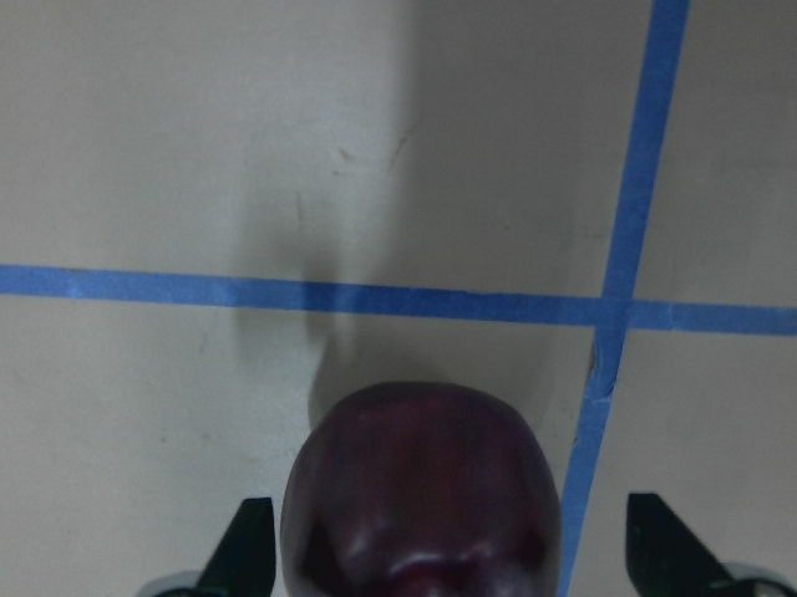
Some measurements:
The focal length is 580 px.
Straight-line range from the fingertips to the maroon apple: 3.0 centimeters.
